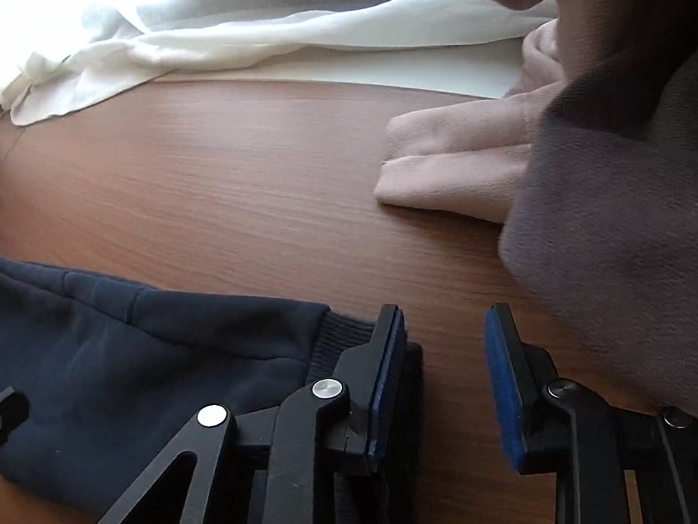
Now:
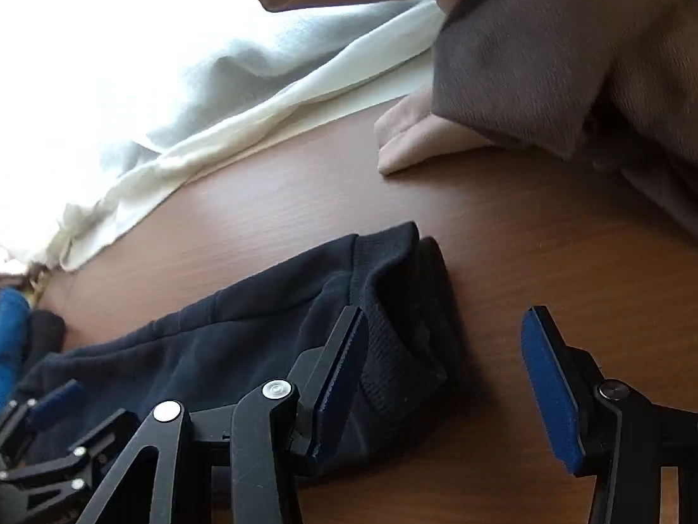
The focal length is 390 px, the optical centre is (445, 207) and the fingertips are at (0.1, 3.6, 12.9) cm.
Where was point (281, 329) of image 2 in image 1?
[209, 371]
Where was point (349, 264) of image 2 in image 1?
[309, 349]
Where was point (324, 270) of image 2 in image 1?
[275, 334]
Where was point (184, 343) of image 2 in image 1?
[94, 324]
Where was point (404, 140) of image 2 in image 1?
[421, 172]
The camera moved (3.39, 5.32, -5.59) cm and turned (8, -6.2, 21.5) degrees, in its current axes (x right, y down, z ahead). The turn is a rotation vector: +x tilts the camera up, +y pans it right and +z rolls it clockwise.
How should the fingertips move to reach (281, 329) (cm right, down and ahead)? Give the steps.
In image 1: (209, 371)
Lens distortion: too large to triangulate
Estimated depth ≈ 17.9 cm
Right of the camera ≈ -8.3 cm
Down from the camera ≈ 6.2 cm
Offset = (right, down, depth) - fingertips = (-8.3, 6.2, 17.9) - (0.1, 3.6, 12.9) = (-8.4, 2.6, 5.0) cm
Would the fingertips close on that exact spot? no
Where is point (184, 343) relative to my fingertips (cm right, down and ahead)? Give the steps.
In image 1: (94, 324)
Lens distortion: too large to triangulate
Estimated depth ≈ 19.3 cm
Right of the camera ≈ -16.4 cm
Down from the camera ≈ 8.5 cm
Offset = (right, down, depth) - fingertips = (-16.4, 8.5, 19.3) - (0.1, 3.6, 12.9) = (-16.5, 4.9, 6.4) cm
Would the fingertips close on that exact spot? no
